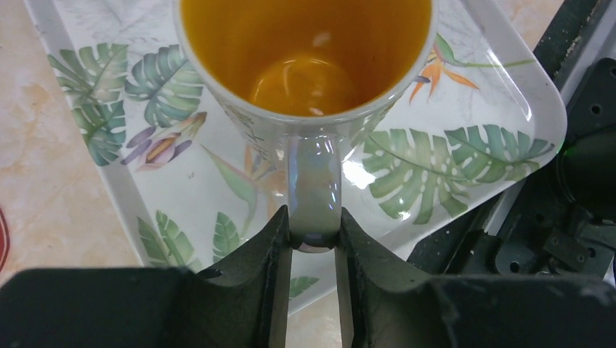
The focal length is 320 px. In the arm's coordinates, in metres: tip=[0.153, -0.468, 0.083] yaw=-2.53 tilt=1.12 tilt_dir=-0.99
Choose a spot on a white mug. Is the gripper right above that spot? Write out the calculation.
White mug: pixel (304, 144)
Spot straight below the gripper: (313, 214)
Error right in the picture ≈ -0.007 m
Error up in the picture ≈ 0.018 m
Picture right, in the arm's axes = (cos(yaw), sin(yaw)) = (cos(-2.53), sin(-2.53)) = (-0.819, -0.574)
Picture up, in the arm's axes = (-sin(yaw), cos(yaw)) = (0.574, -0.819)
Move = error right * picture right + error up * picture up = -0.007 * (-0.819, -0.574) + 0.018 * (0.574, -0.819) = (0.016, -0.011) m
Target = tip + move = (0.153, -0.468) + (0.016, -0.011) = (0.169, -0.479) m
Length of the move = sqrt(0.016^2 + (-0.011)^2) = 0.019 m
Lined up (within 0.02 m)? 0.019 < 0.02, so yes
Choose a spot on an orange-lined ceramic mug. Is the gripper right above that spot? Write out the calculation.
Orange-lined ceramic mug: pixel (309, 64)
Spot straight below the gripper: (313, 214)
Error right in the picture ≈ -0.002 m
Error up in the picture ≈ 0.087 m
Picture right, in the arm's axes = (cos(yaw), sin(yaw)) = (cos(-2.53), sin(-2.53)) = (-0.819, -0.574)
Picture up, in the arm's axes = (-sin(yaw), cos(yaw)) = (0.574, -0.819)
Move = error right * picture right + error up * picture up = -0.002 * (-0.819, -0.574) + 0.087 * (0.574, -0.819) = (0.052, -0.070) m
Target = tip + move = (0.153, -0.468) + (0.052, -0.070) = (0.205, -0.538) m
Length of the move = sqrt(0.052^2 + (-0.070)^2) = 0.087 m
Lined up (within 0.02 m)? 0.087 >= 0.02, so no
